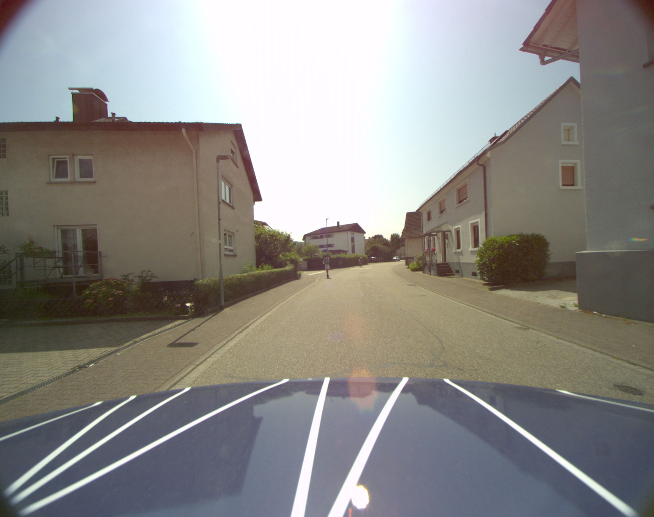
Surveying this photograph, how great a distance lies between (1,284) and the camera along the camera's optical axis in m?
7.54

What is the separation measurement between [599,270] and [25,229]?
712 inches

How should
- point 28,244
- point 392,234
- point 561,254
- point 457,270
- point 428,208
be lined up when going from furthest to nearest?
point 392,234 → point 428,208 → point 457,270 → point 561,254 → point 28,244

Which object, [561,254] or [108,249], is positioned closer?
[108,249]

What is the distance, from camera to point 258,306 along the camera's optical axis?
829cm

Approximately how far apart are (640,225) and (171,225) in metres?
13.3

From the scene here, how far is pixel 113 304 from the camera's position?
6418 millimetres

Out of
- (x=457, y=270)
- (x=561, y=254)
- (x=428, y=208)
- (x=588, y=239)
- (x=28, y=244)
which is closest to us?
(x=588, y=239)

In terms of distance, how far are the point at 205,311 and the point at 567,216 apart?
1614 centimetres

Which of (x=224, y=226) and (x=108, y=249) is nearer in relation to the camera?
(x=108, y=249)

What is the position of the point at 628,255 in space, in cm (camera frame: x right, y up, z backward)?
(623, 7, -479)

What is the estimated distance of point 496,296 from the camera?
27.4 ft

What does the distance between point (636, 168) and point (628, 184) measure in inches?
11.5

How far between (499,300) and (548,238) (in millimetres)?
6141

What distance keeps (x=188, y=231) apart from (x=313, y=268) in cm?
2551

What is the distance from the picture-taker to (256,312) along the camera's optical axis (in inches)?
292

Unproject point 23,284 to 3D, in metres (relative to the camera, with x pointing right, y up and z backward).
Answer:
(-10.56, -0.92, -8.06)

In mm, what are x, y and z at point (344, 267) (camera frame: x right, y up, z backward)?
(2722, -1506, -36411)

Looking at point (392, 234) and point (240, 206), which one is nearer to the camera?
point (240, 206)

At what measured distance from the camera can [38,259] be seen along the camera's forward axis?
7731mm

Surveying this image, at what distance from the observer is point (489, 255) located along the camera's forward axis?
9.49m

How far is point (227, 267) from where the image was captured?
474 inches

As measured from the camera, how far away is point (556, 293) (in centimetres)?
817
